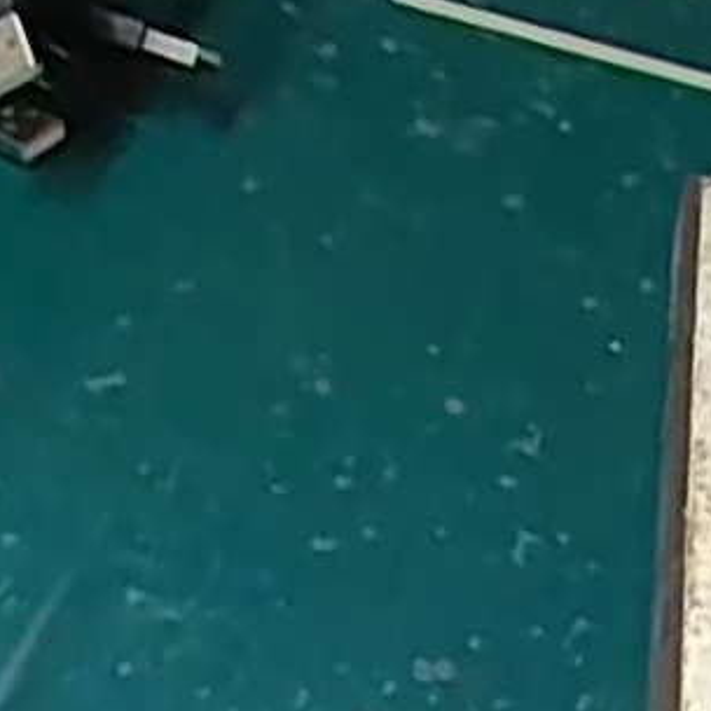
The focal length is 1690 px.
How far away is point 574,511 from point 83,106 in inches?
5.57

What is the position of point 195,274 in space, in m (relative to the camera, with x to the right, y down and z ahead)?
(-0.030, -0.015, 0.325)

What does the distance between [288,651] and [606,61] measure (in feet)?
0.575

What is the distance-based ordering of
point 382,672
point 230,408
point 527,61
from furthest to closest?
point 527,61 > point 230,408 > point 382,672

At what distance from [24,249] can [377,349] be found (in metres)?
0.073

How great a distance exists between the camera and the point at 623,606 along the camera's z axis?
0.270 metres

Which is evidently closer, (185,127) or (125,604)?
(125,604)

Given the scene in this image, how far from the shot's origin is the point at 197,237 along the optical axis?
332 mm

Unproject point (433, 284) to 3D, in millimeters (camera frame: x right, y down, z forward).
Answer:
(15, -14, 326)

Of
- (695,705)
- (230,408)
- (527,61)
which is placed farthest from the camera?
(527,61)

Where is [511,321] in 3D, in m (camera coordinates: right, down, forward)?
(0.030, -0.006, 0.320)

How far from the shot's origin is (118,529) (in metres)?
0.278

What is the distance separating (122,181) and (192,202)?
0.61 inches

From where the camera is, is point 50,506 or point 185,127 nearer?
point 50,506

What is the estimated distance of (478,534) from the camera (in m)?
0.281

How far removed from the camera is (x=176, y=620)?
267 millimetres

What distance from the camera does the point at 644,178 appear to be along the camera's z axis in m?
0.351

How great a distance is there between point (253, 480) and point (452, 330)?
0.052 meters

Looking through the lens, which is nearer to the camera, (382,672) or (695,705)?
(695,705)

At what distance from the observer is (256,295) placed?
0.322 metres

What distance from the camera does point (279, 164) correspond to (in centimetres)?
34.6

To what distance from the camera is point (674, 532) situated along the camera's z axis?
9.84 inches
